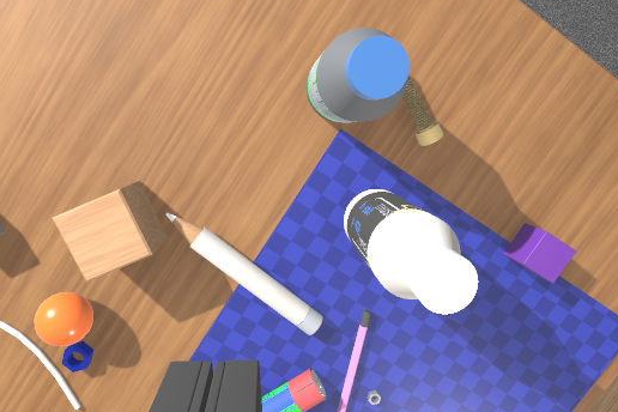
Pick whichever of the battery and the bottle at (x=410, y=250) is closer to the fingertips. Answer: The bottle.
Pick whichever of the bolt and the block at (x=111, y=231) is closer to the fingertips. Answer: The block.
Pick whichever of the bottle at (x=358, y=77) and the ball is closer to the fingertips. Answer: The bottle.
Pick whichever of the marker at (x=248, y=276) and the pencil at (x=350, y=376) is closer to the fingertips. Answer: The marker.
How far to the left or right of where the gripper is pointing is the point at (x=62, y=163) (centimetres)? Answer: 15.2 centimetres left.
